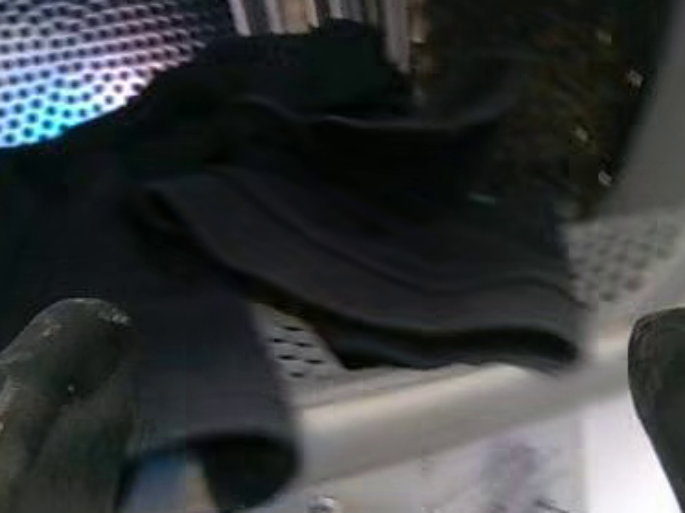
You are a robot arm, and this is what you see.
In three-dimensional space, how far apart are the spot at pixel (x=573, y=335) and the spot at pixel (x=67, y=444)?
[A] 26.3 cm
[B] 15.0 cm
[B] 15.0 cm
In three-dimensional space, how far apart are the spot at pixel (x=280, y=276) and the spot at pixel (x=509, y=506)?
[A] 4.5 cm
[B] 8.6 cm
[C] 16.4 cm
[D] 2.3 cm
[B] 8.6 cm
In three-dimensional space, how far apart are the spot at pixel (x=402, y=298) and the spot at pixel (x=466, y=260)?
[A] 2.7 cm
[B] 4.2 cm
[A] 2.7 cm
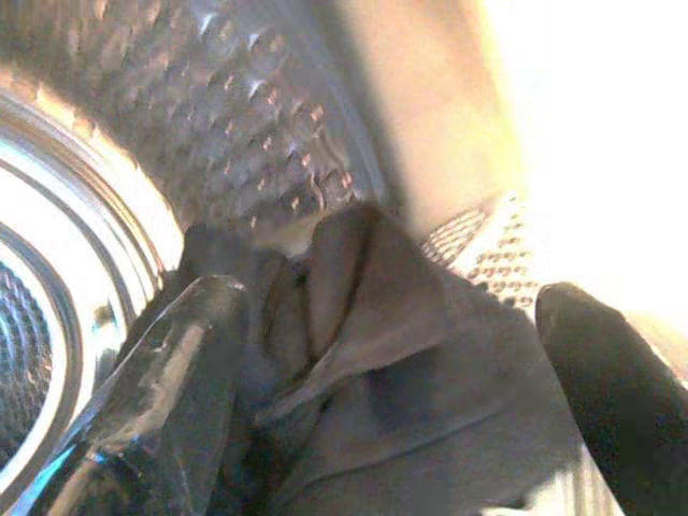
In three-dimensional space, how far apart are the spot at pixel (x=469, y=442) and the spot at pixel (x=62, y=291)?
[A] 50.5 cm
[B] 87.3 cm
[A] 50.5 cm
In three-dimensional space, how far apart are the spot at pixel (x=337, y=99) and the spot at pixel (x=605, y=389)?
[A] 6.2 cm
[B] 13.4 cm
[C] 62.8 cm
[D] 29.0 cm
[D] 29.0 cm
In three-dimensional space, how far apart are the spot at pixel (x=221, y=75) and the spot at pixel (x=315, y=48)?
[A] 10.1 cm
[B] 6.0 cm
[A] 10.1 cm
